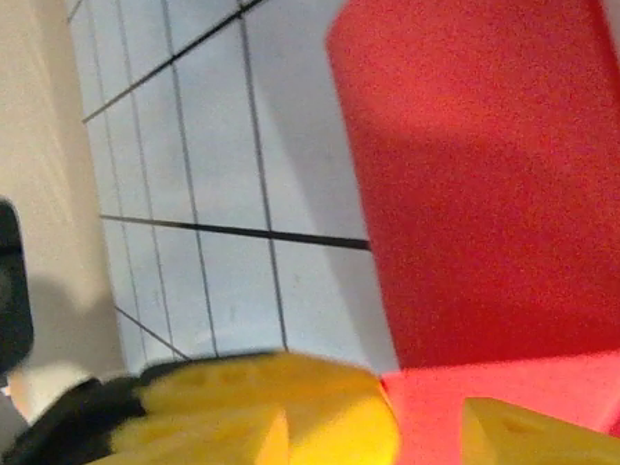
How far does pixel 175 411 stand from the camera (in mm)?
140

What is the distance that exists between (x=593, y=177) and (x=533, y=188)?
0.01m

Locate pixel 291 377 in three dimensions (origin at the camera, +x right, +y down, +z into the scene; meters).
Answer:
(-0.005, 0.038, 0.146)

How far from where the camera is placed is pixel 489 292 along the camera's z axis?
5.52 inches

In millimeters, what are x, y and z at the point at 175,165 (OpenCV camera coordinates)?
(-86, -43, 359)

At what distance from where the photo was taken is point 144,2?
0.36 m

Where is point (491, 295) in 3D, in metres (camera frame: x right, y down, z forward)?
(0.048, 0.016, 0.140)

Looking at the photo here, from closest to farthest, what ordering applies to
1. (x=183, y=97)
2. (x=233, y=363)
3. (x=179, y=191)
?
(x=233, y=363)
(x=183, y=97)
(x=179, y=191)

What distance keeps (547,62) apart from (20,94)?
63.6 cm

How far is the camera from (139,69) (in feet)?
1.28

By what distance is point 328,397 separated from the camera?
133 millimetres

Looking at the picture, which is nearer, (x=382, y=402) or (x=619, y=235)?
(x=619, y=235)

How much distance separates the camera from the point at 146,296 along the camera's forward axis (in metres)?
0.49

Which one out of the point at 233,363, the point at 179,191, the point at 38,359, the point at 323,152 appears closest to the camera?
the point at 233,363

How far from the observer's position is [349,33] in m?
0.17

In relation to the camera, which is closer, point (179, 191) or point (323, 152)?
point (323, 152)

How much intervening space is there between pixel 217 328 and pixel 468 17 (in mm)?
255

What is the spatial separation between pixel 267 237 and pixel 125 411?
12.6cm

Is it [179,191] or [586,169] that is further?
[179,191]

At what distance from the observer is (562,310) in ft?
0.40

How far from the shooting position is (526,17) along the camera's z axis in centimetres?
11.9

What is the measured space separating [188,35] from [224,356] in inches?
7.89

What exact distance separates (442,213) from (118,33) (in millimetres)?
356
